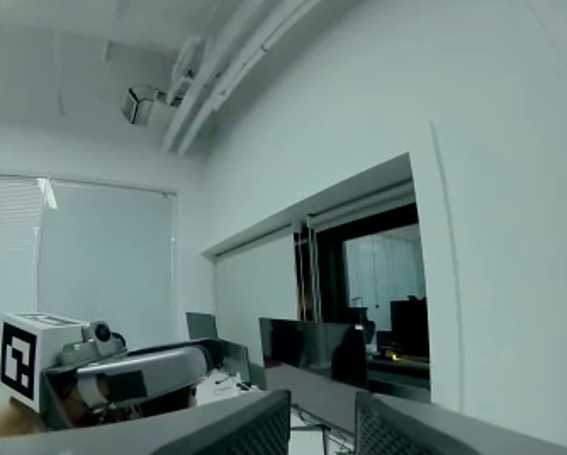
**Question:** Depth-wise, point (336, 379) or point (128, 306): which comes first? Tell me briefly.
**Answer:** The closer one is point (336, 379).

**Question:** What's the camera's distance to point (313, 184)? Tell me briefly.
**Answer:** Looks like 124 centimetres.

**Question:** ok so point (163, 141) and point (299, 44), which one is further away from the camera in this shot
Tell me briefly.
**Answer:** It's point (163, 141).

